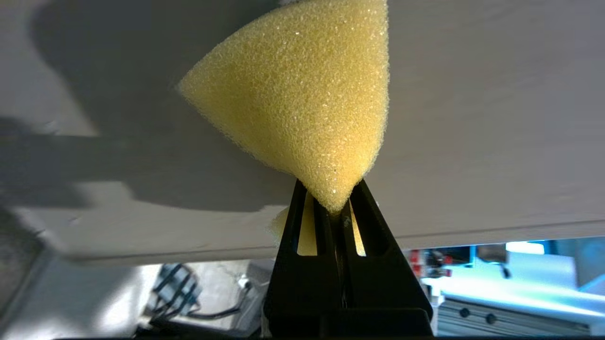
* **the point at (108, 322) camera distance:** 10.4 in
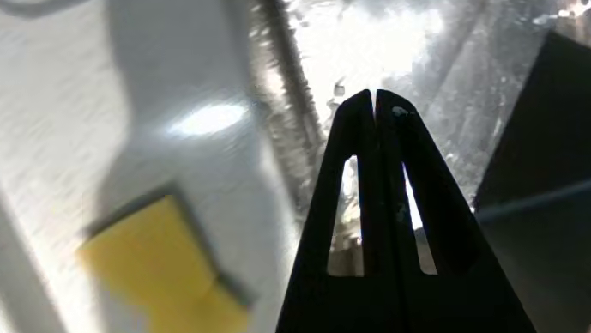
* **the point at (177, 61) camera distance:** 12.0 in
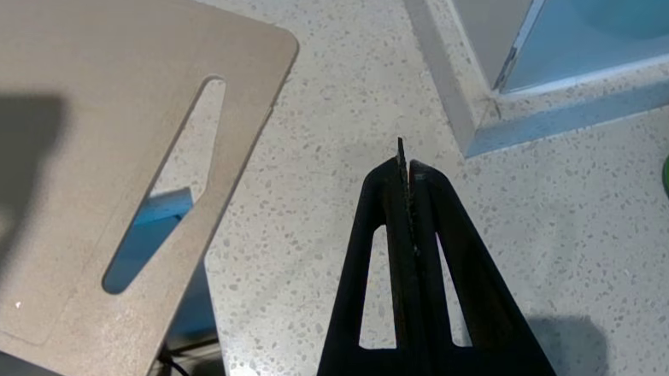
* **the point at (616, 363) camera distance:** 12.2 in
